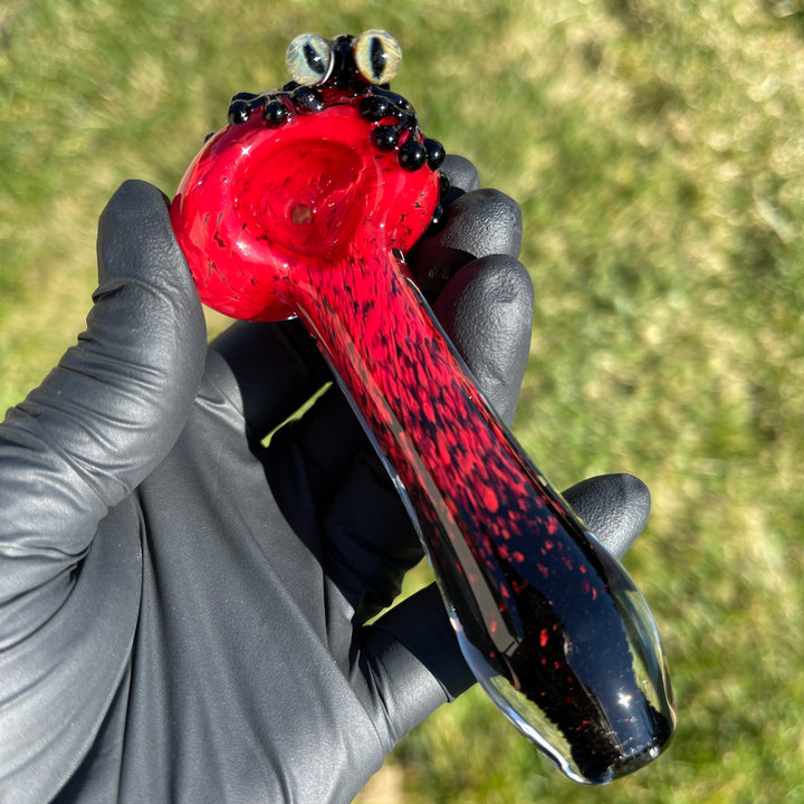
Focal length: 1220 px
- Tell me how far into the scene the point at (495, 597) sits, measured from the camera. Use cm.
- Maybe 18.0 cm.
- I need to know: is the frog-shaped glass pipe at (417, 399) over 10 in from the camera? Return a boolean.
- false
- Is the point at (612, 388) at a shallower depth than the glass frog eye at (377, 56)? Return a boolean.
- false
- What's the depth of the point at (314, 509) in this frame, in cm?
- I'd estimate 22.1 cm.
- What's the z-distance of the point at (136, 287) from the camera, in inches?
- Roughly 7.6 in from the viewpoint.
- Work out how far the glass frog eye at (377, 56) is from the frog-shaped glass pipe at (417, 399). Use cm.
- Just about 5.2 cm.
